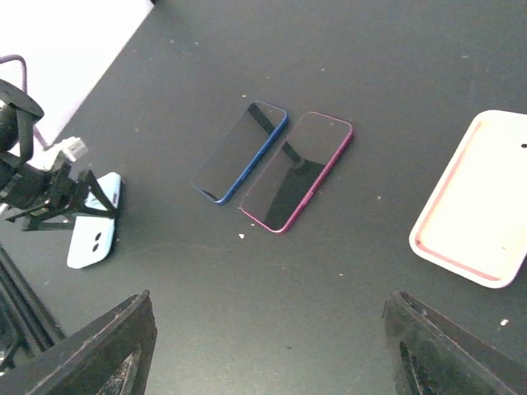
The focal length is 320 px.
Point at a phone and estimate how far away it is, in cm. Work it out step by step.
Location: (317, 140)
Endpoints: (258, 223), (334, 118)
Span in the image = √((334 − 258)² + (223 − 118)²) = 130 px
Physical span ≈ 14.8 cm
Depth = focal length × physical span ÷ span in the image = 320 × 14.8 ÷ 130 = 36.4 cm
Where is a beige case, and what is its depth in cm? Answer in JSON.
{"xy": [469, 230], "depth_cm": 26.1}
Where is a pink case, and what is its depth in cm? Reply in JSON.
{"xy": [348, 137], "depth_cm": 35.0}
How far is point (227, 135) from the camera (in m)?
0.453
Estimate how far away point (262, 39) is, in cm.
52.0
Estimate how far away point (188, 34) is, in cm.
65.0
